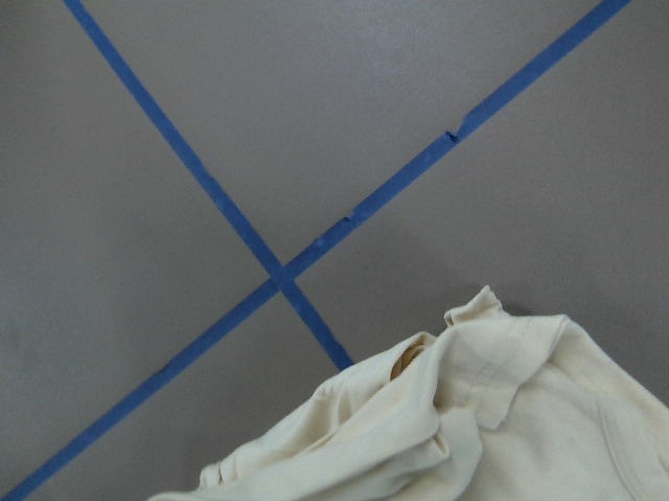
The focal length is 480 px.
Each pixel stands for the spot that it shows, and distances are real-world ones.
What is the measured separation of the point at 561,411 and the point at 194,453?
20.5 cm

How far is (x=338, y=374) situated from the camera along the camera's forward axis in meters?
0.27

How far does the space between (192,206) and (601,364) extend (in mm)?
240

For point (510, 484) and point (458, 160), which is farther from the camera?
point (458, 160)

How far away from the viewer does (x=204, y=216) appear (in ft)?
0.98

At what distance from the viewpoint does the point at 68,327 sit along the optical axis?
317mm

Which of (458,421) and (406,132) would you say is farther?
(406,132)

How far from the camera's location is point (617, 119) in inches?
9.78

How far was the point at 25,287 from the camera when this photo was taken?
1.077 ft

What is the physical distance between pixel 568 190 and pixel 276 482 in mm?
206

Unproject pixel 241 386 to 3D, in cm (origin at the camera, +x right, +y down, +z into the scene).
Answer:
(-5.5, 8.1, 28.5)

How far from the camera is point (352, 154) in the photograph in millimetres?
281

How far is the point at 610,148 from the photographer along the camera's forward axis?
0.25 metres

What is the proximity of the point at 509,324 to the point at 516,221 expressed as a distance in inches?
2.22

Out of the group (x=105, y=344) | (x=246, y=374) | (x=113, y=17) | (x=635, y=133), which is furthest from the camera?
(x=113, y=17)

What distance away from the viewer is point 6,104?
0.35 m

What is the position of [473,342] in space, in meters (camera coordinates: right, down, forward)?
(0.068, 0.047, 0.239)

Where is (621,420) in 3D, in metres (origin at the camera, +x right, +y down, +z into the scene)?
(0.127, 0.076, 0.214)

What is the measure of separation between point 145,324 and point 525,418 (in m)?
0.22

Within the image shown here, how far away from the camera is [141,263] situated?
0.31m

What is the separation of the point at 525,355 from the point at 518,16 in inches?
7.18

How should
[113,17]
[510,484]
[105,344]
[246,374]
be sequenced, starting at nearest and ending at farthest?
[510,484], [246,374], [105,344], [113,17]

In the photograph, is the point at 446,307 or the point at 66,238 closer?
the point at 446,307
